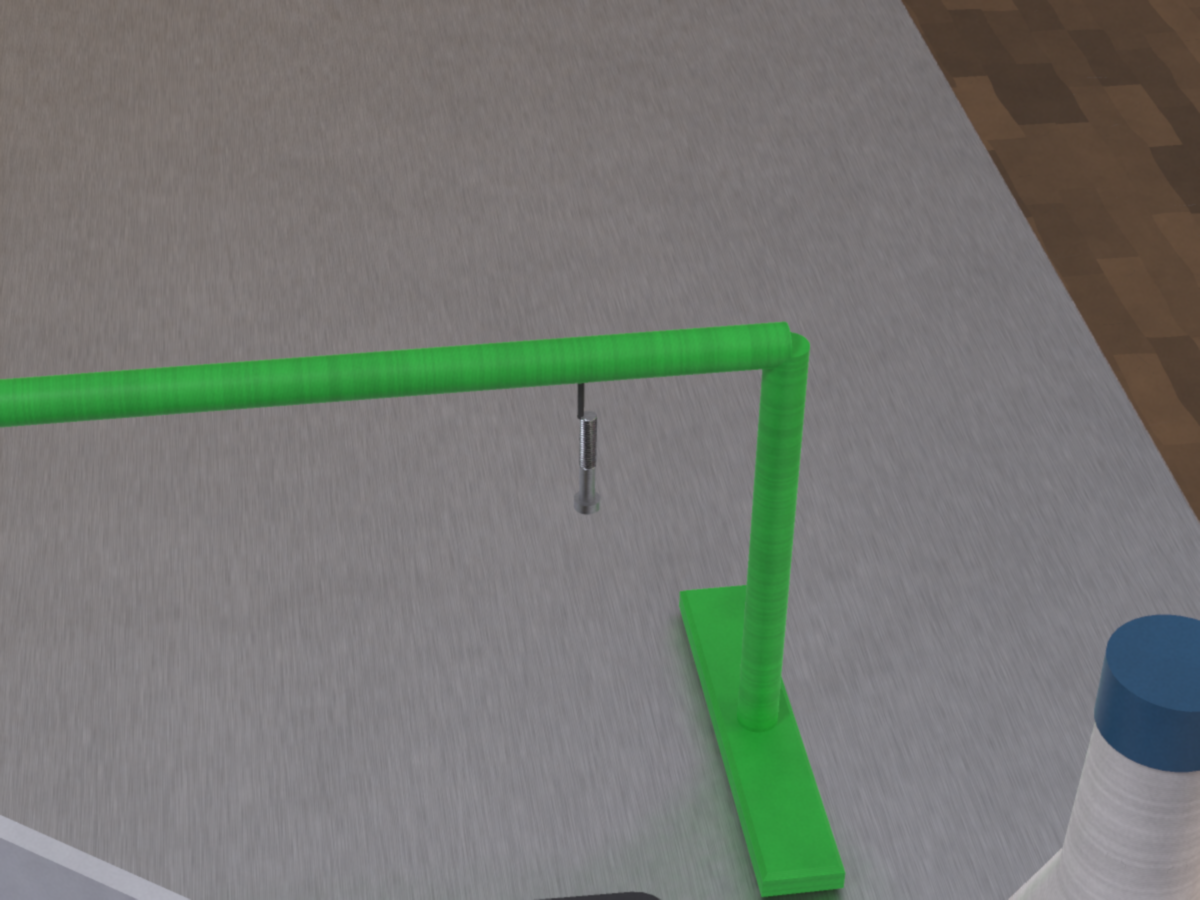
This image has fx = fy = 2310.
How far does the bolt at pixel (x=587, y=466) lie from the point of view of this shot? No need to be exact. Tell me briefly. Roughly 791 millimetres from the viewpoint.
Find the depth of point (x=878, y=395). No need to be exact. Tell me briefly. That's 1074 millimetres.
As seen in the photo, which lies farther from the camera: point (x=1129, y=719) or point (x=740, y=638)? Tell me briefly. Point (x=740, y=638).
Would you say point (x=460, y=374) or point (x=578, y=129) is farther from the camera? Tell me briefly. I think point (x=578, y=129).
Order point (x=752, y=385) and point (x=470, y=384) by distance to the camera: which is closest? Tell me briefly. Point (x=470, y=384), I think.
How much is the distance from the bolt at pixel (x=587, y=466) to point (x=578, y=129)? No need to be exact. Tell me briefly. About 515 millimetres, straight-line.
